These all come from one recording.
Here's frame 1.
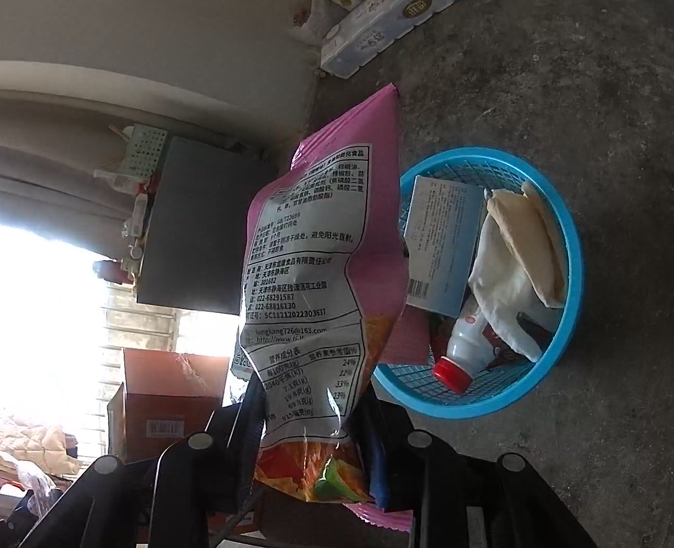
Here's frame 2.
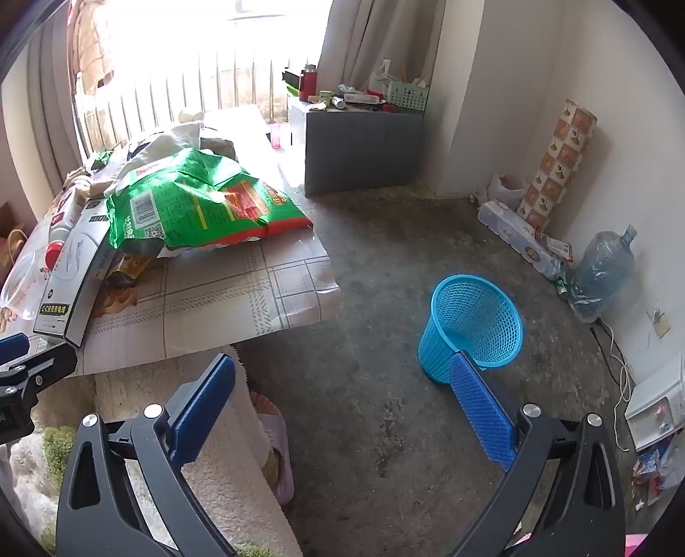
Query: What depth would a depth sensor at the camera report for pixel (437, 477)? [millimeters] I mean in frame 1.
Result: Maybe 60 mm.
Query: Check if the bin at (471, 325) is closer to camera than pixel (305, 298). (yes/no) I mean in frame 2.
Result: No.
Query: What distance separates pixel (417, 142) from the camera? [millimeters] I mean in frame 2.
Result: It's about 1104 mm away.
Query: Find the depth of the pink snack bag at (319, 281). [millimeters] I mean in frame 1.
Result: Maybe 100 mm.
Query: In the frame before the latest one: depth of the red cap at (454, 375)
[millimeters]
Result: I'd say 271 mm.
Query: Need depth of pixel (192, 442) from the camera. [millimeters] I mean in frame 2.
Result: Its depth is about 64 mm.
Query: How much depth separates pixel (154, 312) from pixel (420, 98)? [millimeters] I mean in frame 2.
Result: My estimate is 776 mm.
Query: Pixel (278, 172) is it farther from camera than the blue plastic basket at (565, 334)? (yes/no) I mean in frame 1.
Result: Yes.
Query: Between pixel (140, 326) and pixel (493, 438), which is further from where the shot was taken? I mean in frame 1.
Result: Pixel (140, 326) is deeper.
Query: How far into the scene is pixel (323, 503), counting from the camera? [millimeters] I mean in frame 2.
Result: Pixel (323, 503) sits about 437 mm away.
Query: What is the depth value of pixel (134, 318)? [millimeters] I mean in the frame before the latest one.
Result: Estimated at 1985 mm.
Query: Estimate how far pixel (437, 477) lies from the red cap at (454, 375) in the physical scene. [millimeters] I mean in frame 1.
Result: Roughly 231 mm.
